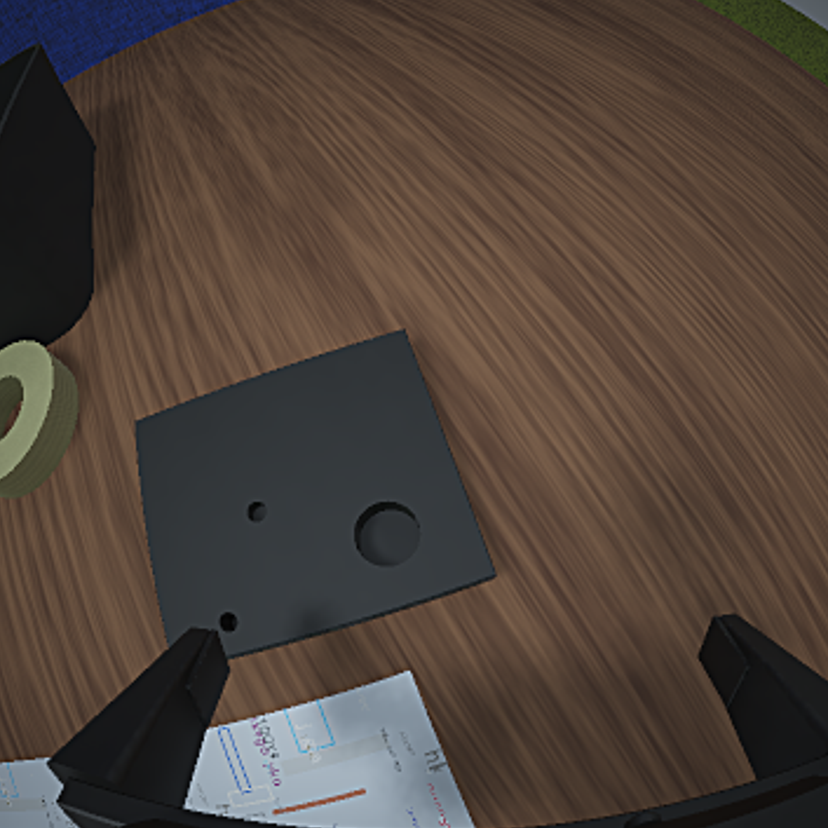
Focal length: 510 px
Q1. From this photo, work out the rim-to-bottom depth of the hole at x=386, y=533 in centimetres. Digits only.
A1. 1

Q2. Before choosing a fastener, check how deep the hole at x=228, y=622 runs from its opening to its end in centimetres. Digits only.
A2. 1

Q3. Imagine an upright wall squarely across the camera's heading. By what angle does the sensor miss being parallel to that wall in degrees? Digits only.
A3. 65

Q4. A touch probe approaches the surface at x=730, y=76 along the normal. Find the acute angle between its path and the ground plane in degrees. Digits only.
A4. 90

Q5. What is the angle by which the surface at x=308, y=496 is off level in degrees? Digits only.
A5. 0

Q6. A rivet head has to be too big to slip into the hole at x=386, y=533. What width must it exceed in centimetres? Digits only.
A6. 2

